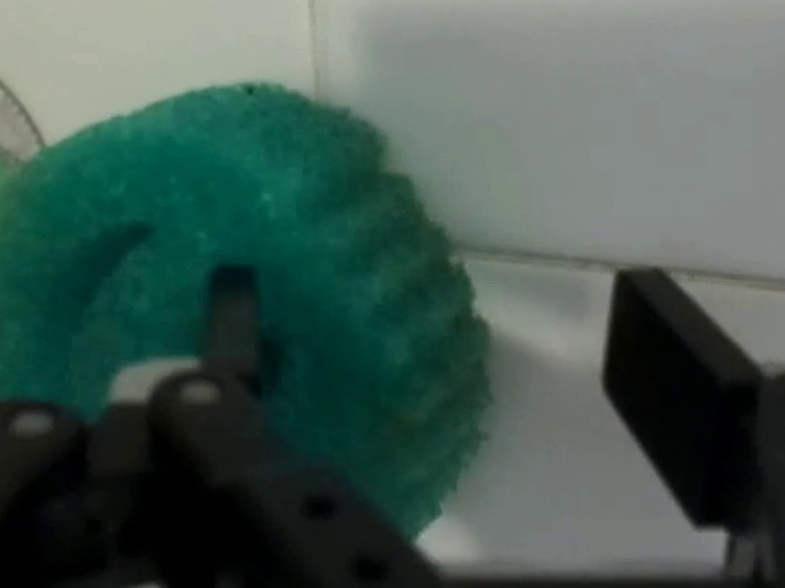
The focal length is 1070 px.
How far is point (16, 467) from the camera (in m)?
0.107
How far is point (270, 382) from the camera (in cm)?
17.1
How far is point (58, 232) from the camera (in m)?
0.184
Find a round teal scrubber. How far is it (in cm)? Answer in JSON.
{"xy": [230, 178], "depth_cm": 16.8}
